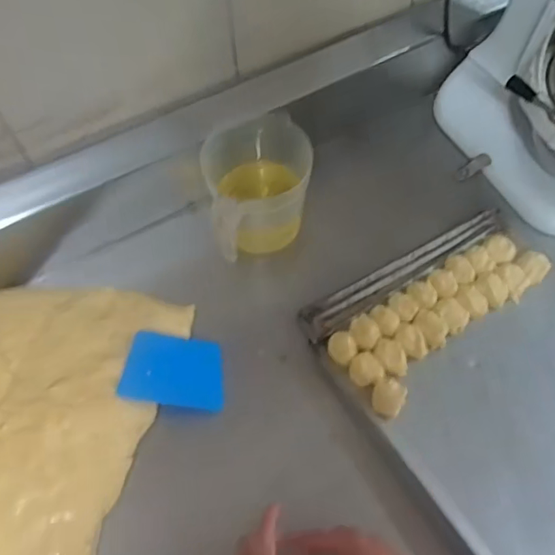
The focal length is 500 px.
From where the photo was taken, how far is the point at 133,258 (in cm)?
80.5

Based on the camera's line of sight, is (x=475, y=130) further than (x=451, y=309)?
Yes

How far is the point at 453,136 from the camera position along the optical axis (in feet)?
2.808

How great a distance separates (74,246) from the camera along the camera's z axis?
0.763 meters

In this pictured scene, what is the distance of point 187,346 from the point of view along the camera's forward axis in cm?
66.0

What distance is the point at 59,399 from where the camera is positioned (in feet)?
1.927

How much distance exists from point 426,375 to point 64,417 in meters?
0.428

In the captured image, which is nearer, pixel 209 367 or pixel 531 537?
pixel 531 537

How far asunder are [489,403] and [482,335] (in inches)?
3.41

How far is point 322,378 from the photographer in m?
0.659

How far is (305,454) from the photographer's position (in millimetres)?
619

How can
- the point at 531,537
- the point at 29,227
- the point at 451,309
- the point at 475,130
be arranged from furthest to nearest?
the point at 475,130
the point at 29,227
the point at 451,309
the point at 531,537

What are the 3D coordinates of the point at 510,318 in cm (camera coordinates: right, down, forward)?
(30.1, 5.3, 64.8)

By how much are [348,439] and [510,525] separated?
0.637 feet

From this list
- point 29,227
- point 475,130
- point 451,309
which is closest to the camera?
point 451,309

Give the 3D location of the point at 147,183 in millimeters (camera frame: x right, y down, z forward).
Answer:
(-192, -139, 747)

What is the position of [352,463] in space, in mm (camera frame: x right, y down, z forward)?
(91, 225, 607)

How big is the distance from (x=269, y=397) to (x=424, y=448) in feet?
0.651

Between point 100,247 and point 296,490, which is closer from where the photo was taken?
point 296,490

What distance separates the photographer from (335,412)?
640mm

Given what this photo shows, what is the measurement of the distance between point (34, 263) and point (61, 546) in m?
0.393

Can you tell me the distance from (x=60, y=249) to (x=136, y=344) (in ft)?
0.754

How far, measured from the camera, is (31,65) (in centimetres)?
55.6
